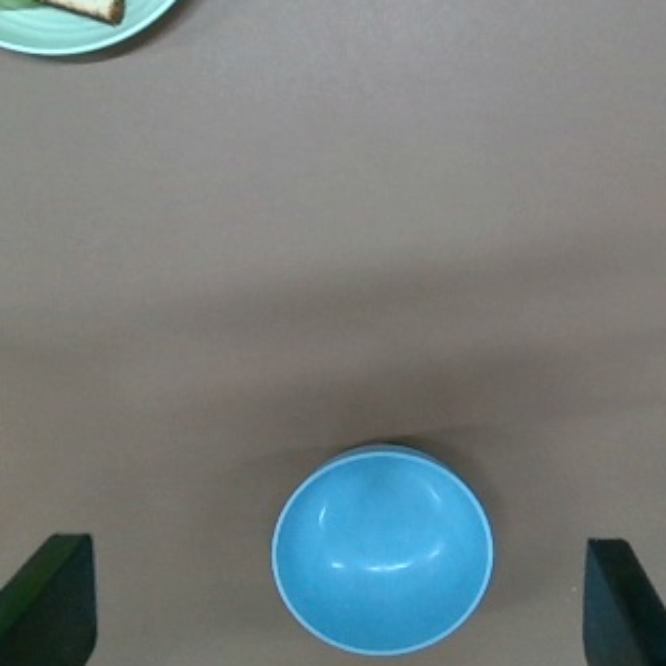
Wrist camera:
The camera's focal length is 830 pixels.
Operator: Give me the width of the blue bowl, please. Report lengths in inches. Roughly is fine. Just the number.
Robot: 5
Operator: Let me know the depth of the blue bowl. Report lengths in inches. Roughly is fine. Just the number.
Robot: 21
